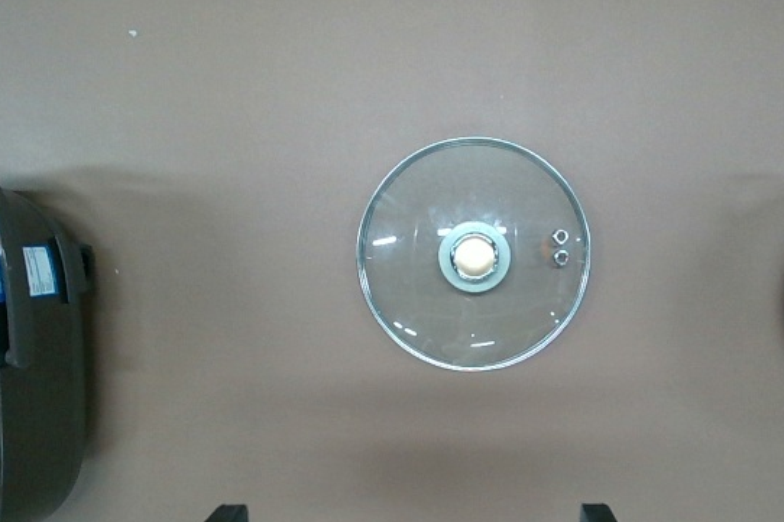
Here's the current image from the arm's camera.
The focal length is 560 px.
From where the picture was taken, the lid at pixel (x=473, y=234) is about 54.1 centimeters away.
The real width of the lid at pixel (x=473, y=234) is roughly 23.7 centimeters.
